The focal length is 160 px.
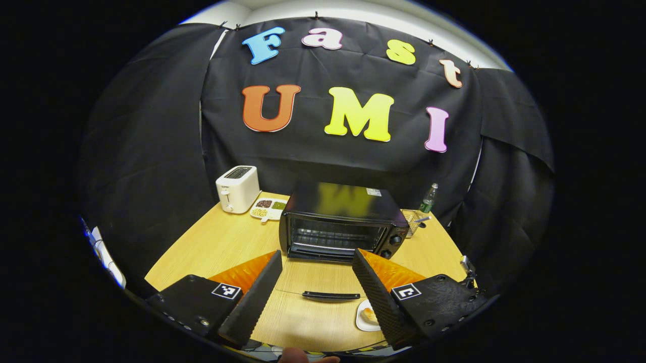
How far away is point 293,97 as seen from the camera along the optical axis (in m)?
0.69

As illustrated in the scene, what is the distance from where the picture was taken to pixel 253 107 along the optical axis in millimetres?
706

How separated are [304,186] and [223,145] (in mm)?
626

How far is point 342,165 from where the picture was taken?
82.7 centimetres

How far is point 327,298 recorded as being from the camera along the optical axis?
312mm

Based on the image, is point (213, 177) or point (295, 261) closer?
point (295, 261)

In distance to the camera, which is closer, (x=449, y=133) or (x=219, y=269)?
(x=219, y=269)

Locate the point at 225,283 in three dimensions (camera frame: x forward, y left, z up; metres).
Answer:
(0.073, 0.064, -0.074)

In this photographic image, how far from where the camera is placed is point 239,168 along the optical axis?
0.70m

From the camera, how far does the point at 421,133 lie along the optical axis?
2.376ft

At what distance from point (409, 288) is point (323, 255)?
16.61 inches

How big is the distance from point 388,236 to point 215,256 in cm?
53.2

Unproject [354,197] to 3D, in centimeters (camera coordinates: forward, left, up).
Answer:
(49.2, -10.1, -4.2)

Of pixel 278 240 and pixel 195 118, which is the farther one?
pixel 195 118

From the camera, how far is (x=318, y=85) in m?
0.67

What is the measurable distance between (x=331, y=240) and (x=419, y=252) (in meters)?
0.35

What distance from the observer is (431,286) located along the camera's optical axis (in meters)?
0.06

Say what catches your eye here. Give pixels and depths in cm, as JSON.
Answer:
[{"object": "small divided dish", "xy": [267, 207], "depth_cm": 66.8}]
